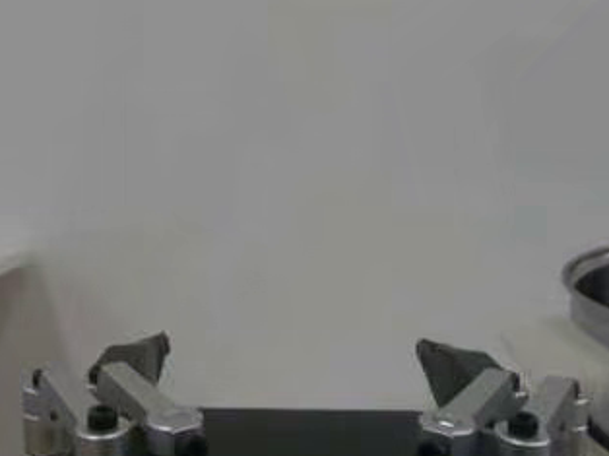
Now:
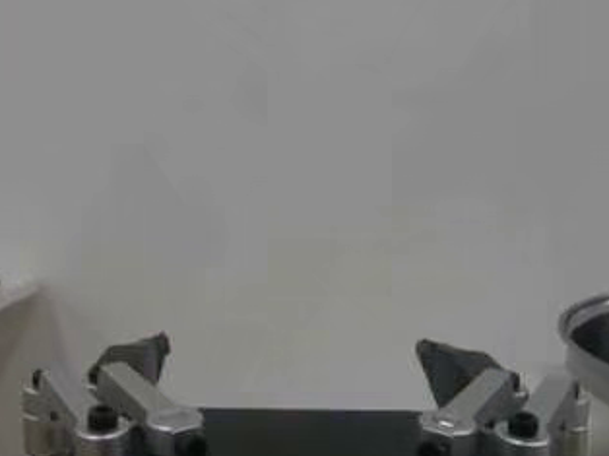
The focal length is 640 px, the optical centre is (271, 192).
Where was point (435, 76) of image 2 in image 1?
[427, 33]
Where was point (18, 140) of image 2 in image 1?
[1, 108]
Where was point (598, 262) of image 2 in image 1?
[591, 218]
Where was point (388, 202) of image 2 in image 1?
[381, 162]
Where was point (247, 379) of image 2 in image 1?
[242, 343]
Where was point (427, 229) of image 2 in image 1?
[420, 189]
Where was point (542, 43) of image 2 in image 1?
out of view
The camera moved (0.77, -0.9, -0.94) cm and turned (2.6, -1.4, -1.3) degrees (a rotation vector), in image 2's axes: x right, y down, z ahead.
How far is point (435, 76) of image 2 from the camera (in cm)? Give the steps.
In image 1: (427, 33)
Lens distortion: small
Corrected for the turn = (427, 33) rotated by (-2.6, 1.4, 1.3) degrees = (445, 66)
Shift in x = 445 − 435 = 10 px
Pixels from centre = 445 − 271 = 174 px
Depth = (focal length × move right − pixels from centre × move ahead) / shift = (640 × 0.77 − 174 × (-0.94)) / 10 = (492.8 − (-163.56)) / 10 = 656.36 / 10 = 65.6 cm
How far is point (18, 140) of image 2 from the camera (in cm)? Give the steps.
In image 1: (1, 108)
Lens distortion: small
Corrected for the turn = (1, 108) rotated by (-2.6, 1.4, 1.3) degrees = (22, 132)
Shift in y = 132 − 140 = -8 px, too small to triangulate
Depth by eye ≈ 72.6 cm
